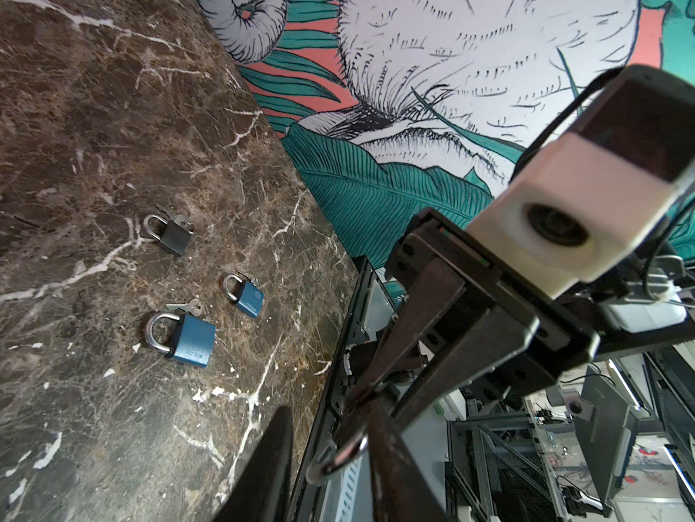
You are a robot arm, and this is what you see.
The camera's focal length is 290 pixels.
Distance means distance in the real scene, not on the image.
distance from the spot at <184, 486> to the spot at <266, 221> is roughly 342 mm
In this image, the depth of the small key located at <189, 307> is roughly 322 mm.
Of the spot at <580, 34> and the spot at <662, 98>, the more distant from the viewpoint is the spot at <580, 34>.
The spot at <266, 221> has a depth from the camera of 489 mm.
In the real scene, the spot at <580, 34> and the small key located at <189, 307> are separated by 705 mm, point to point.
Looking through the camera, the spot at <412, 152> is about 643 mm away.
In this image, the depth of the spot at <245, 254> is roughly 426 mm.
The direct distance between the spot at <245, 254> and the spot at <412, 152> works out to 421 mm.
